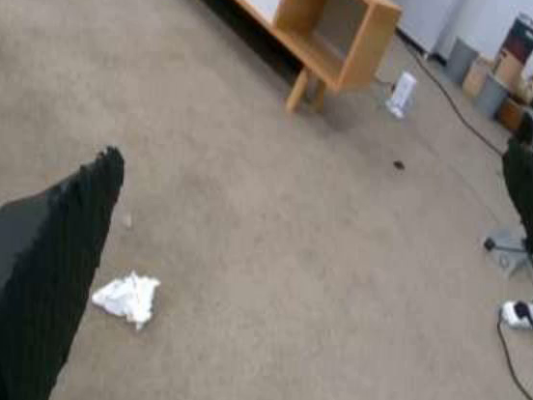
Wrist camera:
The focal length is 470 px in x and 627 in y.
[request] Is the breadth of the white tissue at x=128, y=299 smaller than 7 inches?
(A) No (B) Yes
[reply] B
